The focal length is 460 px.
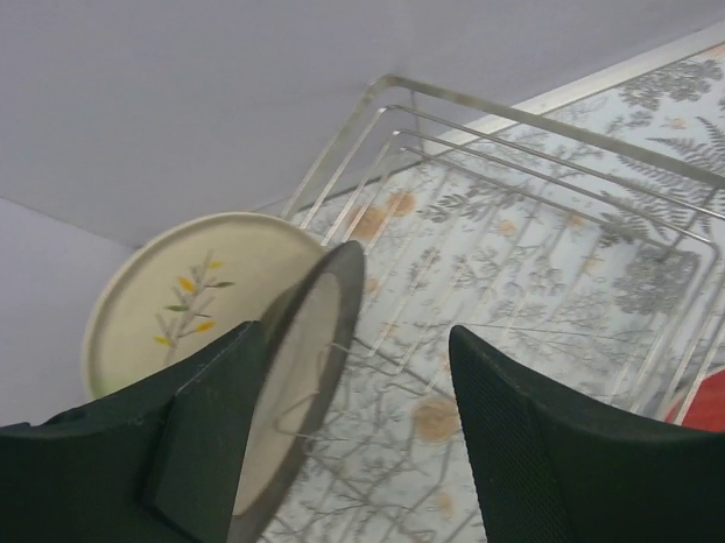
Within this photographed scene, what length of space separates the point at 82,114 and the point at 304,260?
20.6 cm

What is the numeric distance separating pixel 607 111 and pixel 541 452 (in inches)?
17.60

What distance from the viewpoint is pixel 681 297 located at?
0.373 meters

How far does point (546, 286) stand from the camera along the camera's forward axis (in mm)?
406

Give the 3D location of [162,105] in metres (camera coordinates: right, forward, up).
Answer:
(-0.160, 0.362, 0.133)

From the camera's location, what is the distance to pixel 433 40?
14.74 inches

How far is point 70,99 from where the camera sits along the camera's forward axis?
1.098 feet

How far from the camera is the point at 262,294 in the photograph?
14.42 inches

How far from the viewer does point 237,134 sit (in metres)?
0.415

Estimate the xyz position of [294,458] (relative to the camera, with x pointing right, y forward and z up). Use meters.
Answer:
(-0.055, 0.367, -0.152)

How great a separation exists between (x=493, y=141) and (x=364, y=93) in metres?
0.141

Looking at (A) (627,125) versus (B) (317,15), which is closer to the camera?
(B) (317,15)

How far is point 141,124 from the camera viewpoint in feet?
1.227

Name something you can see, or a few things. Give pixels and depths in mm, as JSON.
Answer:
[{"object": "sprig", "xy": [180, 303], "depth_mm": 330}]

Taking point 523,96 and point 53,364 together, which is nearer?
point 53,364

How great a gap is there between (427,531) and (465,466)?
6.4cm

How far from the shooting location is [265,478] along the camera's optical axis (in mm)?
338

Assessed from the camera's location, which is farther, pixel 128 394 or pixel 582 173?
pixel 582 173
